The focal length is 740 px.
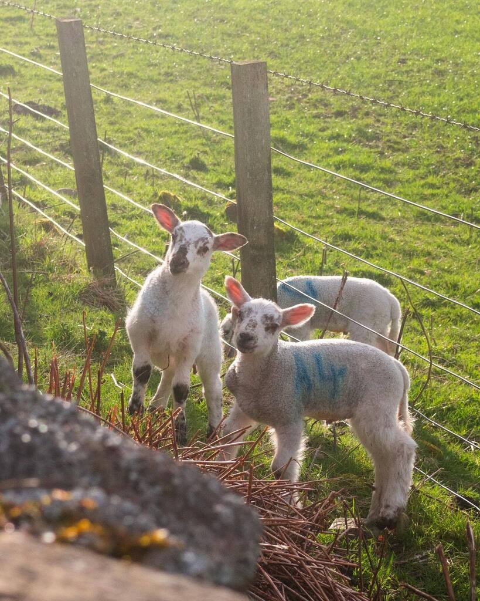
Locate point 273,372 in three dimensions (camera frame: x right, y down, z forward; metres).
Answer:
(0.19, 0.40, 4.14)

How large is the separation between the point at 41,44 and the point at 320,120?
6.39 m

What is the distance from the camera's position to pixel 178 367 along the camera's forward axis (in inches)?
172

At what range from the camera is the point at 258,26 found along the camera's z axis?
16.9 metres

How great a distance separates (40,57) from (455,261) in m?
9.65

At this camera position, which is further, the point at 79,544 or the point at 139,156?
the point at 139,156

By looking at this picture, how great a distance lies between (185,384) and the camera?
4.30 meters

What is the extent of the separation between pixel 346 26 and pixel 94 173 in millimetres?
12386

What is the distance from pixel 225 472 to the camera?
2.56 m

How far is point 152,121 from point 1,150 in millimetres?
3645

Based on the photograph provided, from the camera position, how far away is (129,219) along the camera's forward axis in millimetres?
8891

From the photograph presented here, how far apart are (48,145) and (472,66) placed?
8458 millimetres

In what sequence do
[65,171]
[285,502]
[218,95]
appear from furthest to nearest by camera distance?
[218,95]
[65,171]
[285,502]

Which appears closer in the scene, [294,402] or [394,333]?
[294,402]

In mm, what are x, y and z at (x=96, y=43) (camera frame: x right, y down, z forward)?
(-3088, -5515, 15977)

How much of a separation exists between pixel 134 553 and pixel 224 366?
4784mm

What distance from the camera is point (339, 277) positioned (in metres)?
6.57

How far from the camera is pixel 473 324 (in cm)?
755

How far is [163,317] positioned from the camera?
427cm

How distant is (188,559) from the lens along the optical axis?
70cm

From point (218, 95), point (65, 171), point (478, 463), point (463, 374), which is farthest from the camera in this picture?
point (218, 95)

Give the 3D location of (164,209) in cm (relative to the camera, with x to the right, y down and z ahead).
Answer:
(-45, -55, 448)

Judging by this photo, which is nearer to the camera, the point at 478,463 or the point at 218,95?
the point at 478,463
